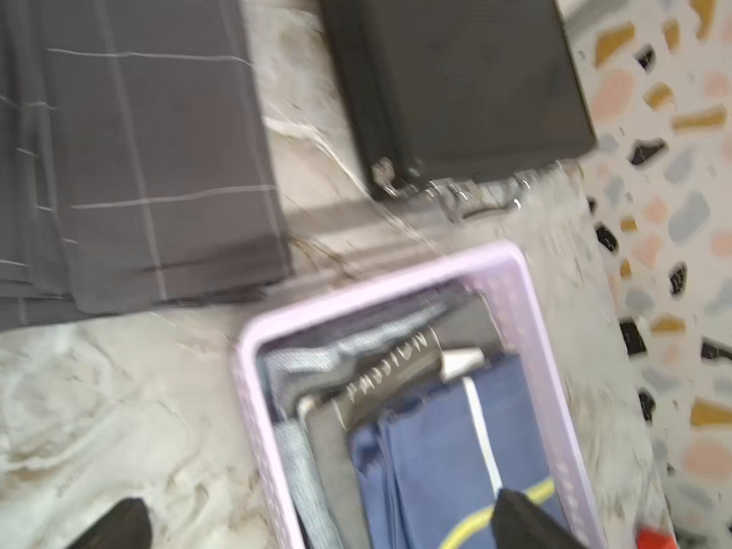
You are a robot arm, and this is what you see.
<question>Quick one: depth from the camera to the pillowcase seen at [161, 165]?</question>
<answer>25 cm</answer>
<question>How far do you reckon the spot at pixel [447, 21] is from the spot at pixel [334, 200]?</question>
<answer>18 cm</answer>
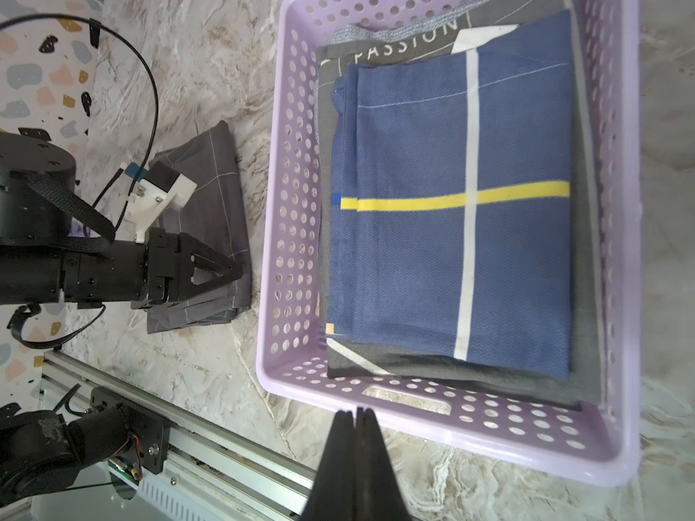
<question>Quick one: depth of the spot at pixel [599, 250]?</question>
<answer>17 cm</answer>
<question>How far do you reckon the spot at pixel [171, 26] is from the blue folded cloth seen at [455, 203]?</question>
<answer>57 cm</answer>
